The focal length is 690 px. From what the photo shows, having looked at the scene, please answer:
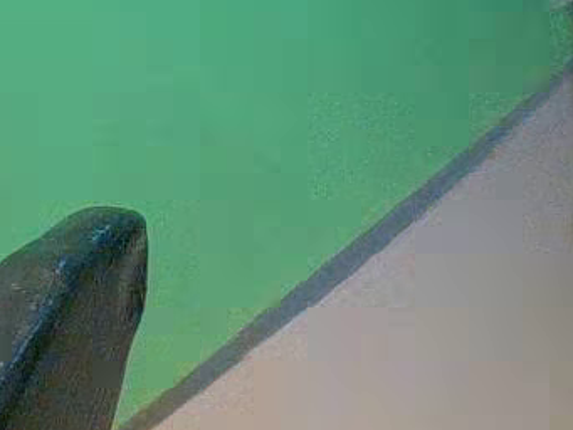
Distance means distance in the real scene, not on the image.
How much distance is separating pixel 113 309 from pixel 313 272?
0.350m

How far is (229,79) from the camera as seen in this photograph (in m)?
0.357

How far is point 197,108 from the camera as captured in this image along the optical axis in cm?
34.9

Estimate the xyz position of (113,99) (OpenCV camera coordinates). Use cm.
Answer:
(-8.0, -5.3, 31.7)

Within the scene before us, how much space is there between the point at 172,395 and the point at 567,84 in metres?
0.443

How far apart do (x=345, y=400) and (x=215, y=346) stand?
13.8 centimetres

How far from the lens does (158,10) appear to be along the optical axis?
12.68 inches

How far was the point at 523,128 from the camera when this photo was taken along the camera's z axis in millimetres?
568

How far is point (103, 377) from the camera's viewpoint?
0.283ft

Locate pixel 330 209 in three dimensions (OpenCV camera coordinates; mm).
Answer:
(28, -4, 432)

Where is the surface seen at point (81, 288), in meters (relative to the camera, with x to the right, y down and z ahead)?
(-0.023, 0.008, 0.077)

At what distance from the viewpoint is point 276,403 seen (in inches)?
17.48

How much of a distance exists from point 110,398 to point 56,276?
0.023 m

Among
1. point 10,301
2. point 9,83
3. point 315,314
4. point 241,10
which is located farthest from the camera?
point 315,314

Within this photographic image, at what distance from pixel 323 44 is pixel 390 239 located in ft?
0.510

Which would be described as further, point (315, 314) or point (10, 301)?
point (315, 314)

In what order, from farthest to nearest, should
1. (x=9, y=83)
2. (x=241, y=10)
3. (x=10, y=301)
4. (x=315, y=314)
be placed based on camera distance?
(x=315, y=314)
(x=241, y=10)
(x=9, y=83)
(x=10, y=301)

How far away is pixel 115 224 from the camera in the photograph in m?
0.090

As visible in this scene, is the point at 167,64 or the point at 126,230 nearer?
the point at 126,230

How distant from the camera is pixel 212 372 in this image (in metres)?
0.402

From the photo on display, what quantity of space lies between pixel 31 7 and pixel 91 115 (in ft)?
0.174

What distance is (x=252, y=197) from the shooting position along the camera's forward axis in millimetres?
387
